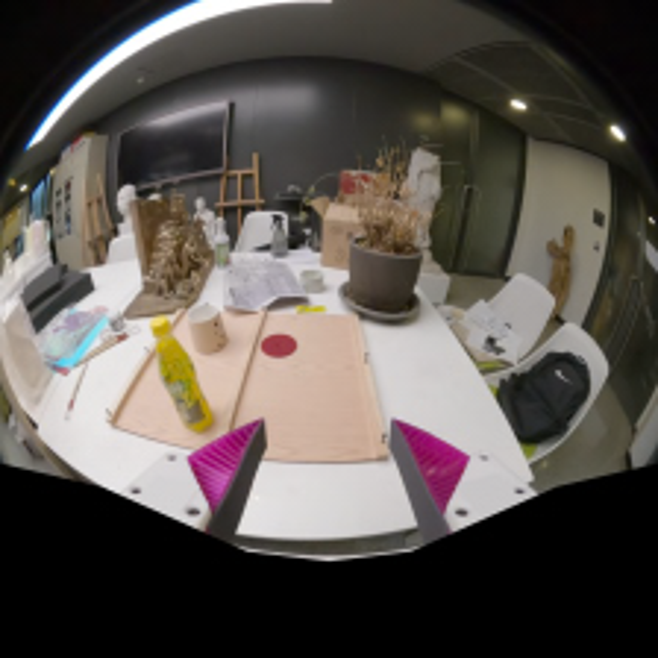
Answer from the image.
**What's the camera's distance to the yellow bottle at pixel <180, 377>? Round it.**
34 centimetres

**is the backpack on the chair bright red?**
No, it's black.

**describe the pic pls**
A fisheye view from a gripper over a cluttered white table in what looks like an art room, with a dark wall, a screen and easels behind.

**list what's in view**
A yellow bottle, a cup, a wooden board with a red circle, a potted dry plant, papers, a spray bottle, a cardboard box, white chairs, a backpack, easels and a wall screen.

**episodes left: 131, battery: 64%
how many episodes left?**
131 episodes

